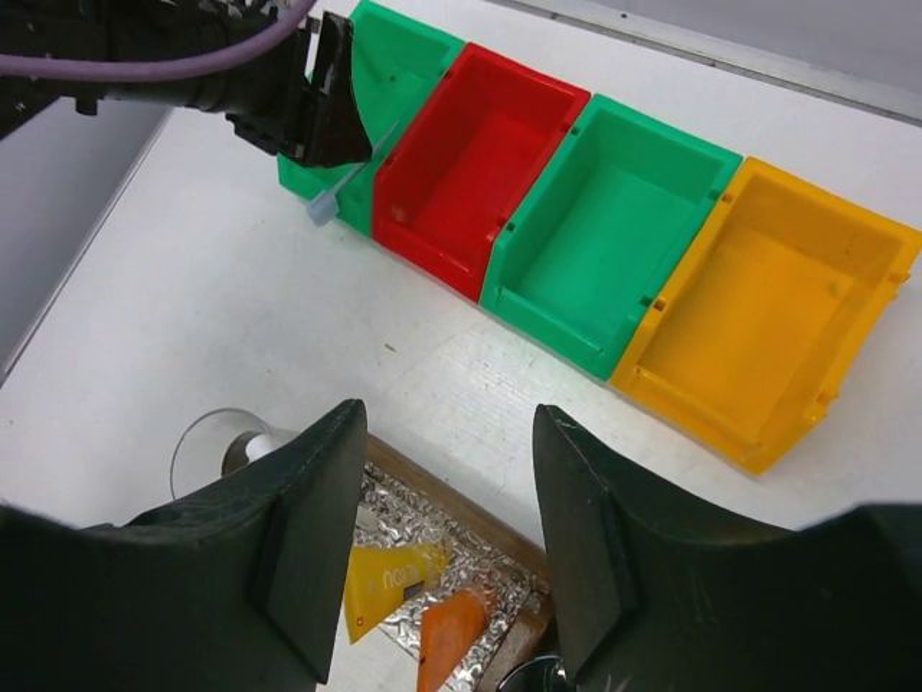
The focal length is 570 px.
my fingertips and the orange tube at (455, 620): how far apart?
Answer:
0.20 meters
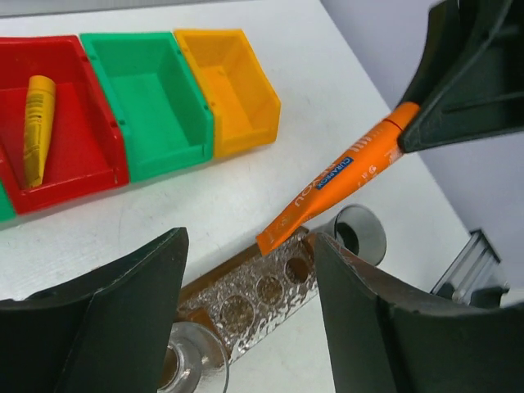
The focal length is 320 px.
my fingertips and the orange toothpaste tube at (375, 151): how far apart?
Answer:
0.12 meters
